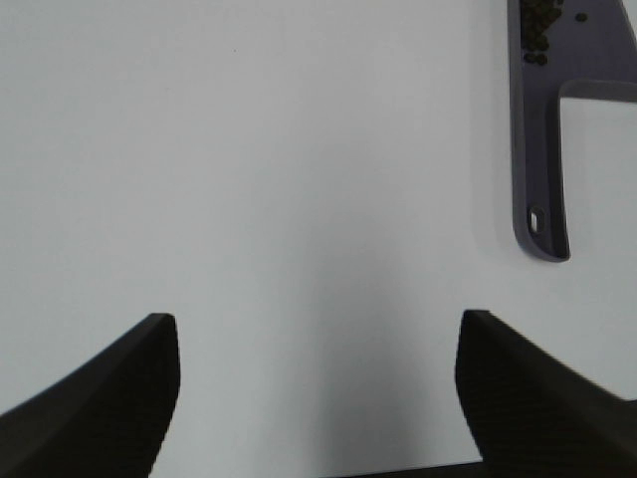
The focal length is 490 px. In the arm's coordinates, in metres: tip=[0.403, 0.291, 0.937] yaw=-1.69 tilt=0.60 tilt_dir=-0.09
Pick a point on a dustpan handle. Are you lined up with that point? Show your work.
Dustpan handle: pixel (537, 150)
Where the gripper would land, going straight down: (315, 341)
Gap right in the picture ≈ 0.162 m
Gap up in the picture ≈ 0.138 m
Picture right, in the arm's axes = (cos(yaw), sin(yaw)) = (cos(-1.69), sin(-1.69)) = (-0.119, -0.993)
Picture up, in the arm's axes = (-sin(yaw), cos(yaw)) = (0.993, -0.119)
Move = gap right × picture right + gap up × picture up = 0.162 × (-0.119, -0.993) + 0.138 × (0.993, -0.119) = (0.118, -0.177) m
Goal = tip + move = (0.403, 0.291) + (0.118, -0.177) = (0.521, 0.114) m
Length of the move = √(0.118² + (-0.177)²) = 0.213 m
Lined up (within 0.02 m)? 0.213 ≥ 0.02, so no
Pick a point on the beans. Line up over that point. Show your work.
Beans: pixel (540, 21)
Where the gripper would land, going straight down: (315, 341)
Gap right in the picture ≈ 0.175 m
Gap up in the picture ≈ 0.248 m
Picture right, in the arm's axes = (cos(yaw), sin(yaw)) = (cos(-1.69), sin(-1.69)) = (-0.119, -0.993)
Picture up, in the arm's axes = (-sin(yaw), cos(yaw)) = (0.993, -0.119)
Move = gap right × picture right + gap up × picture up = 0.175 × (-0.119, -0.993) + 0.248 × (0.993, -0.119) = (0.225, -0.203) m
Goal = tip + move = (0.403, 0.291) + (0.225, -0.203) = (0.628, 0.088) m
Length of the move = √(0.225² + (-0.203)²) = 0.303 m
Lined up to begin with (within 0.02 m)? 0.303 ≥ 0.02, so no
